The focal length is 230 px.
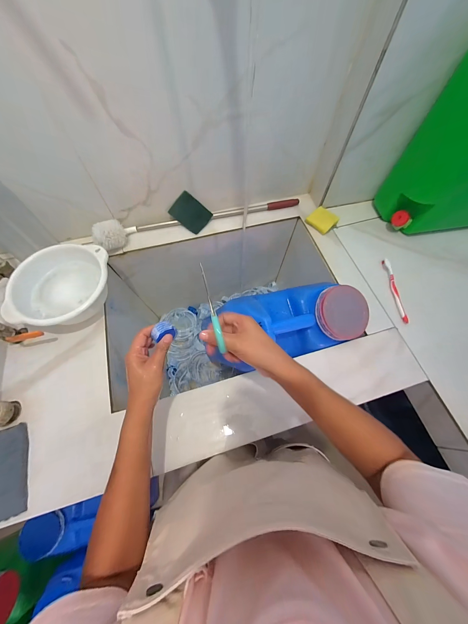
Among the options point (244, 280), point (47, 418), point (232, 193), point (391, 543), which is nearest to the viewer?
point (391, 543)

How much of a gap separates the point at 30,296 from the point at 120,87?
1.515 ft

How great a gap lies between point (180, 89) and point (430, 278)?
30.71 inches

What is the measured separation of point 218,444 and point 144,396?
205mm

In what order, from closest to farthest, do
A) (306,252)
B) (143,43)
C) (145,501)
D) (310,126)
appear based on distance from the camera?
1. (145,501)
2. (143,43)
3. (310,126)
4. (306,252)

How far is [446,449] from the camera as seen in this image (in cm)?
51.7

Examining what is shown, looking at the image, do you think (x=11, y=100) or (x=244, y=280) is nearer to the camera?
(x=11, y=100)

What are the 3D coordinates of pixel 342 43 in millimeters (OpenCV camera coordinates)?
(210, -521, 451)

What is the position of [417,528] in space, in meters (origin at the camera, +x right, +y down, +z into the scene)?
(0.154, 0.182, 0.195)

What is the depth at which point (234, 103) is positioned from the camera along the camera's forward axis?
49.2 centimetres

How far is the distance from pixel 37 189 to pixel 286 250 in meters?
0.703

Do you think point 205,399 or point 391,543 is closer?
point 391,543

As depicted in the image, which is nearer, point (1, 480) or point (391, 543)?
point (391, 543)

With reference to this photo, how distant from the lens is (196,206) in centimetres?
64.9

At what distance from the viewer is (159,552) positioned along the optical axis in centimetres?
22.2

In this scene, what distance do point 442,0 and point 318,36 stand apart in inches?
7.43

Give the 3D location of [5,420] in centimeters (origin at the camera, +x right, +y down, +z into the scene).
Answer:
(-42.4, 20.2, 43.2)

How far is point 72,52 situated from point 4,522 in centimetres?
78.5

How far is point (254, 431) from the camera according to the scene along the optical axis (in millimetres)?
473

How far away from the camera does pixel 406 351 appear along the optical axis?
0.522 m

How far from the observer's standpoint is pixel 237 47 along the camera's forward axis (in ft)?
1.375

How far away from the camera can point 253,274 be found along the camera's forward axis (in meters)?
0.932

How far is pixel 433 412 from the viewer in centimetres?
52.4
